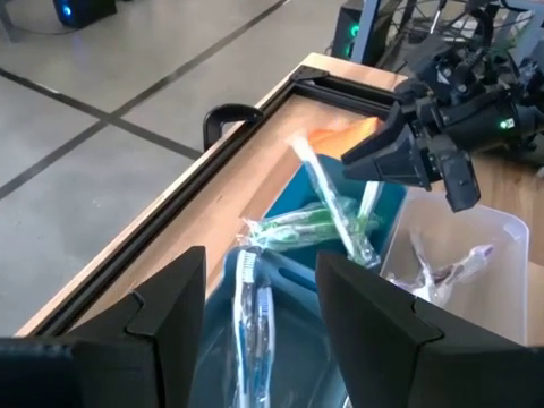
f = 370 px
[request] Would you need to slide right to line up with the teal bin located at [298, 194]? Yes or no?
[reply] yes
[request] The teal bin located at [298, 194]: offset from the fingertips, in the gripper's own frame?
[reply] right 7.9 cm, down 9.2 cm and forward 35.7 cm
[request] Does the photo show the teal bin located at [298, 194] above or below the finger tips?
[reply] above
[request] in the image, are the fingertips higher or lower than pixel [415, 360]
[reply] higher
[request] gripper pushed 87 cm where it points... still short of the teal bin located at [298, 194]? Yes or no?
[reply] no
